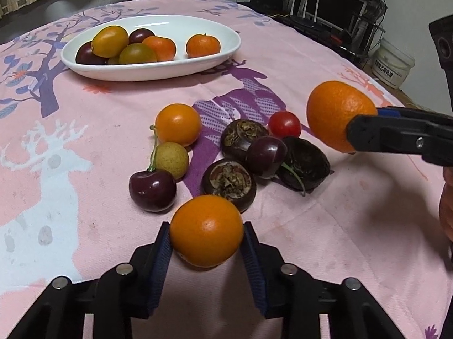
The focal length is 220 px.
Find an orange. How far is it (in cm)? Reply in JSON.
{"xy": [206, 230], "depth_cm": 9.9}
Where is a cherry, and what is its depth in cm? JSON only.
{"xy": [152, 190], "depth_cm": 12.6}
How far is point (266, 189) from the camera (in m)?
0.157
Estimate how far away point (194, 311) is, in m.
0.103
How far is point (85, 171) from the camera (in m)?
0.149
